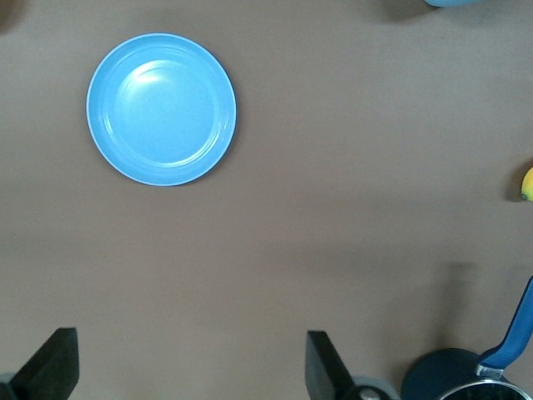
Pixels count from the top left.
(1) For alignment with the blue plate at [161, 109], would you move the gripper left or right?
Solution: left
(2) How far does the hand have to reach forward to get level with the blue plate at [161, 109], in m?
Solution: 0.386
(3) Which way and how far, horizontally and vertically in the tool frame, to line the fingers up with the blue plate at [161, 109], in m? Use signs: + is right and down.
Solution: -0.068, -0.138
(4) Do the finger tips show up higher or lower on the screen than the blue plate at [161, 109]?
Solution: lower
